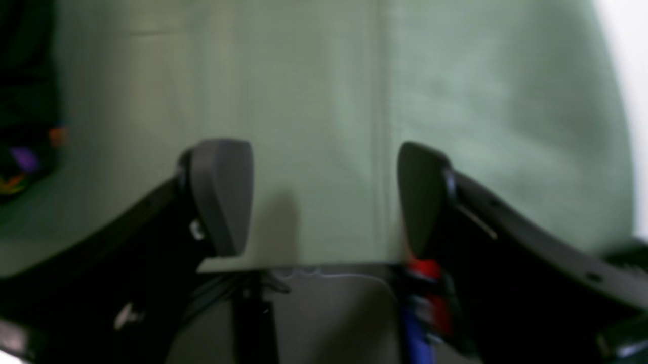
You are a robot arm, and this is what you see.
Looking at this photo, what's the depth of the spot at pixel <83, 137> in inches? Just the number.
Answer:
8.2
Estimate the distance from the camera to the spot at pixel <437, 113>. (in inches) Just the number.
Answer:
7.7
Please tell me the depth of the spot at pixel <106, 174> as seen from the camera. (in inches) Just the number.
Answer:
8.1
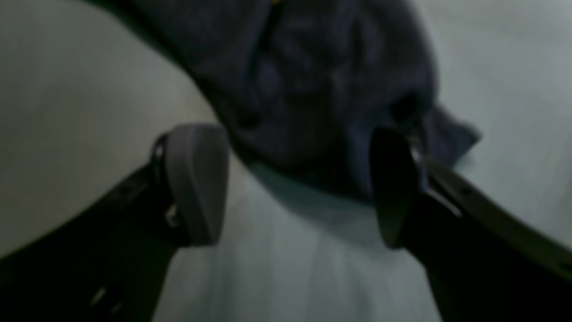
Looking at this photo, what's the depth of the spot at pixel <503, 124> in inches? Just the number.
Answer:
7.5
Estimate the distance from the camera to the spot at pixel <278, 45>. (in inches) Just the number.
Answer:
7.5
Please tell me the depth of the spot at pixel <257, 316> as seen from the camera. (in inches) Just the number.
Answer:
6.0
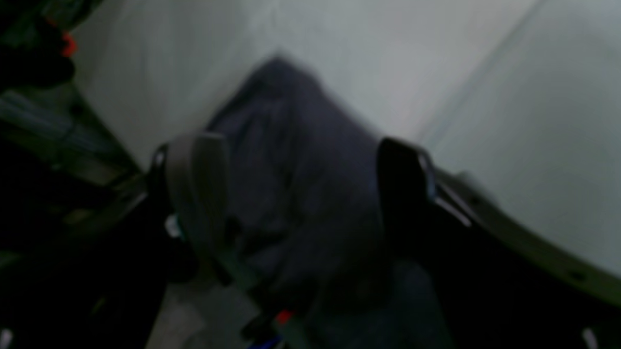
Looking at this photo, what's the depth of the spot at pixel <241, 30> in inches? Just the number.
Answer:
13.5
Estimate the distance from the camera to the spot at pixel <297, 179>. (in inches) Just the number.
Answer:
9.2
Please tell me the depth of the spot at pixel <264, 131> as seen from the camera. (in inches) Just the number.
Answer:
11.1
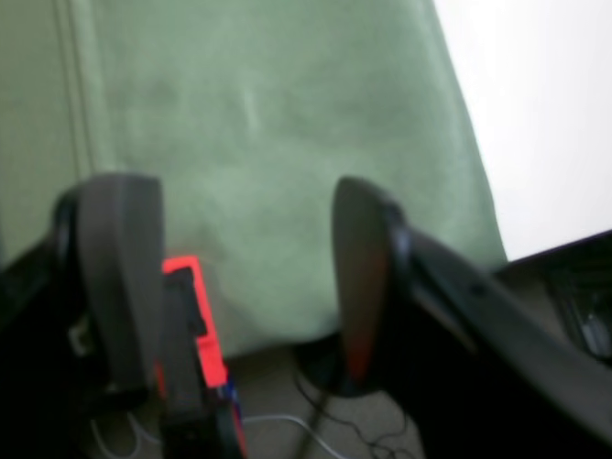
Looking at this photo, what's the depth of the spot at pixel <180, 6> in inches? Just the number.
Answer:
9.0
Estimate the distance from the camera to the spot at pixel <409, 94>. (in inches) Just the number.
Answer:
9.1
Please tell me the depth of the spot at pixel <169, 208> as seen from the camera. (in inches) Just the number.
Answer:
8.3
